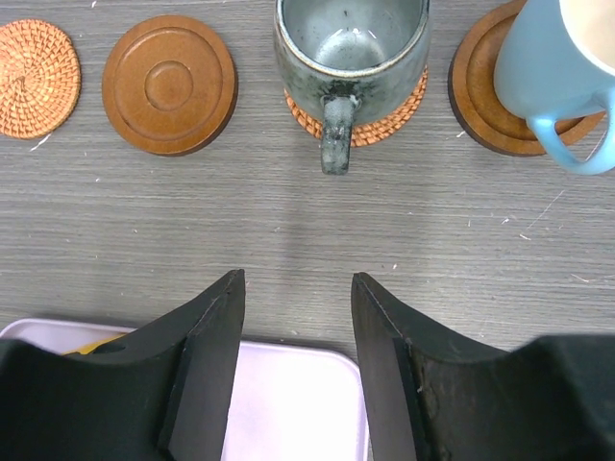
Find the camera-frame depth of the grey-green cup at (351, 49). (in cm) around 27.3 centimeters
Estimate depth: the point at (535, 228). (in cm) around 27.2 centimeters
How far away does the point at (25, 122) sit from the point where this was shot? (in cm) around 31.2 centimeters
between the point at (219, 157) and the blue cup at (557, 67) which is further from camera the point at (219, 157)
